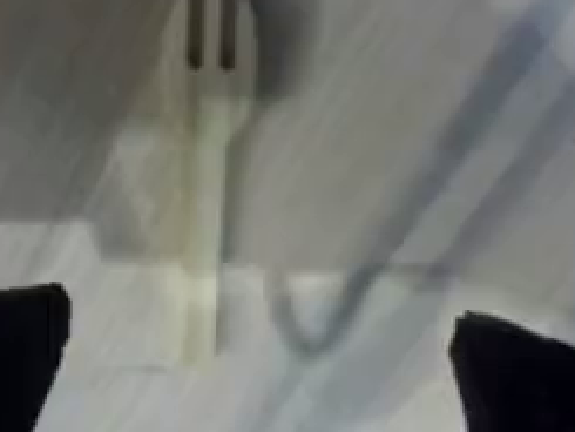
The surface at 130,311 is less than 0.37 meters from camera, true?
yes
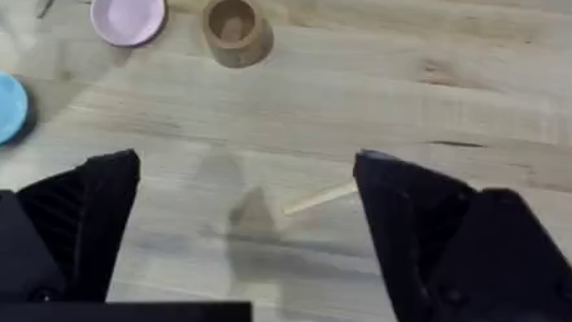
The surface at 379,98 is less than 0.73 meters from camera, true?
yes
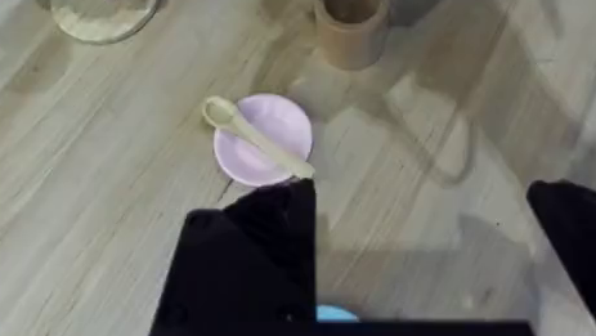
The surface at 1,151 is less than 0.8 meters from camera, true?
yes
